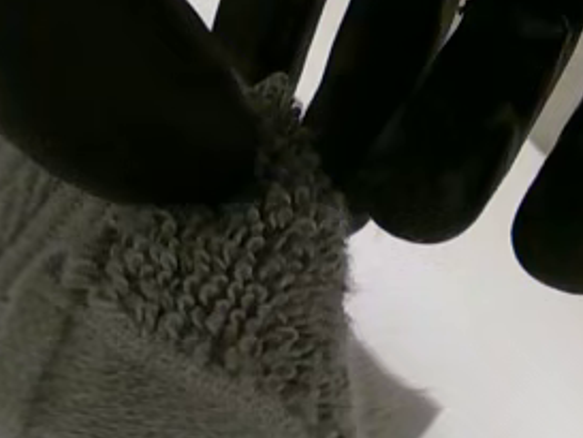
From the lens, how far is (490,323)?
43.1 cm

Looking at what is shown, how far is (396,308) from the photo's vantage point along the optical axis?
39.4cm

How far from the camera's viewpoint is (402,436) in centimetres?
34.1

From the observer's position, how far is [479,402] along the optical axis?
15.03 inches

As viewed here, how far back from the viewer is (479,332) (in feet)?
1.377
